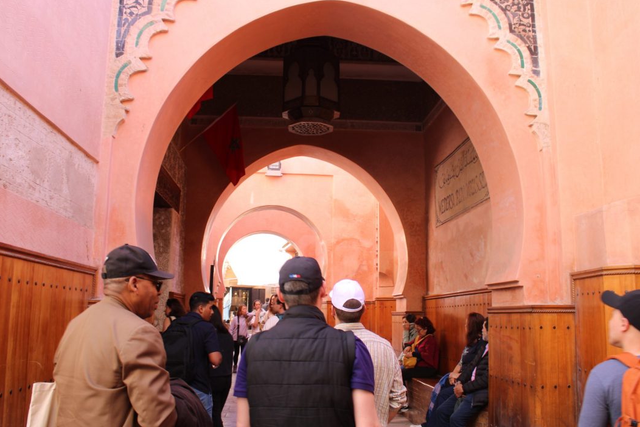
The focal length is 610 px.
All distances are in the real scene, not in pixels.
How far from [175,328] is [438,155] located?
5.00m

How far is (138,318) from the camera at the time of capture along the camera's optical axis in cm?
182

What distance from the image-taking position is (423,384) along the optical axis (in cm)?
646

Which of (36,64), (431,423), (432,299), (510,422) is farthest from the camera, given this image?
(432,299)

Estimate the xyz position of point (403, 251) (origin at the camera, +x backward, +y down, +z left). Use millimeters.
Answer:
(-8527, 529, -1173)

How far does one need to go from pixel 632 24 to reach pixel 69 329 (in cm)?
382

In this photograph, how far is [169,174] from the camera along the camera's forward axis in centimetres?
674

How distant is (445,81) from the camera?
4.96 metres

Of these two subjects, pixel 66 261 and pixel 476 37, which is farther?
pixel 476 37

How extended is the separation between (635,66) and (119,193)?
352cm

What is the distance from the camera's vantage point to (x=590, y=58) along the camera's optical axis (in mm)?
4513

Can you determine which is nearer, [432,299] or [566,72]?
[566,72]

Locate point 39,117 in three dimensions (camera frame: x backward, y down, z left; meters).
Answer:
(-3.28, -0.51, 1.51)

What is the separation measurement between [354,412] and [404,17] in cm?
359

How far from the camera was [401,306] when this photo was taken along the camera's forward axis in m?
8.39

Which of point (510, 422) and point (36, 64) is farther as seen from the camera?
point (510, 422)

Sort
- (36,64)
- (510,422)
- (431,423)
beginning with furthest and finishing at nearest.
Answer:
(431,423) > (510,422) > (36,64)

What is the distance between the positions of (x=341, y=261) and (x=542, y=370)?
9.70 m

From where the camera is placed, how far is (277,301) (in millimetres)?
6104

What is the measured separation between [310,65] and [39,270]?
4.44 meters

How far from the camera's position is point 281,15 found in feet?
15.4

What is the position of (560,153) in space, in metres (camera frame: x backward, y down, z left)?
(-4.41, -0.43, -1.74)

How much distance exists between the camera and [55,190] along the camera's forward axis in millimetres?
3495
